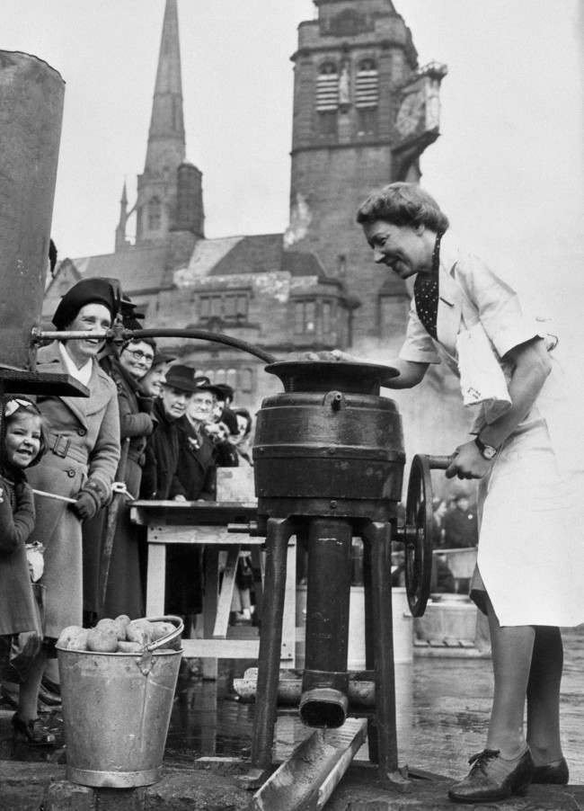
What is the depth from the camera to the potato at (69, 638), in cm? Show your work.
Edges: (57, 641), (85, 640)
Actual size across the line of sight: about 8.1 cm
Size in the image = sqrt((85 - 57)^2 + (641 - 640)^2) = 28 px
Focal length: about 1040 px
Distance = focal length * actual size / size in the image = 1040 * 8.1 / 28 = 300.9 cm
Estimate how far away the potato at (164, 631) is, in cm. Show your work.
Edges: (152, 629), (175, 628)
Actual size across the line of sight: about 6.9 cm
Size in the image = sqrt((175 - 152)^2 + (629 - 628)^2) = 23 px
Distance = focal length * actual size / size in the image = 1040 * 6.9 / 23 = 312.0 cm
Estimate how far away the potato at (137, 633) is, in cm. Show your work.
Edges: (142, 618), (142, 648)
Actual size across the line of sight: about 8.4 cm
Size in the image = 648 - 618 = 30 px
Distance = focal length * actual size / size in the image = 1040 * 8.4 / 30 = 291.2 cm
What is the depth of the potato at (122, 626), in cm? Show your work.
Edges: (119, 615), (126, 640)
Actual size across the line of sight: about 7.4 cm
Size in the image = sqrt((126 - 119)^2 + (640 - 615)^2) = 26 px
Distance = focal length * actual size / size in the image = 1040 * 7.4 / 26 = 296.0 cm
